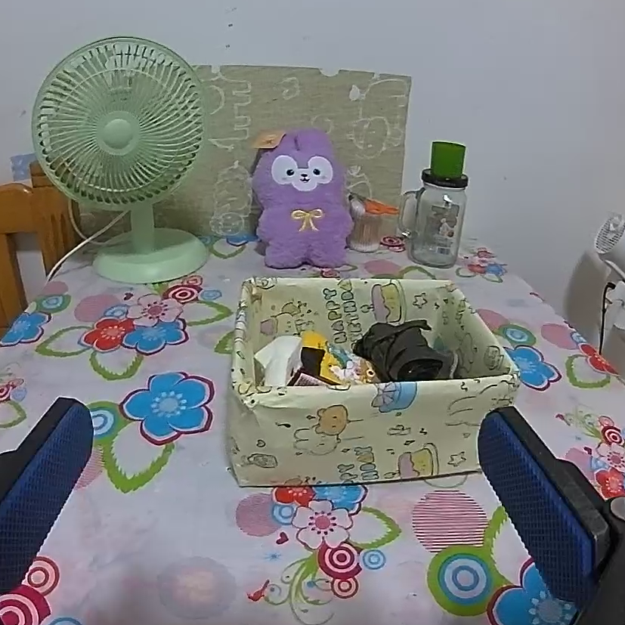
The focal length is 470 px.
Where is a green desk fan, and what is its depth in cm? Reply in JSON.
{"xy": [116, 125], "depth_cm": 47.6}
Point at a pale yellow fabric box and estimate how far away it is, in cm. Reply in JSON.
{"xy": [368, 432], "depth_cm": 28.2}
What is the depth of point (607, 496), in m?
0.275
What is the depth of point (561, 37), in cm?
67.6
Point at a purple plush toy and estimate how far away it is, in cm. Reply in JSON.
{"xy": [305, 221], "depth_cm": 64.6}
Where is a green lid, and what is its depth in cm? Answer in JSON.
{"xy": [443, 152], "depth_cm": 62.6}
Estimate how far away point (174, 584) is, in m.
0.232
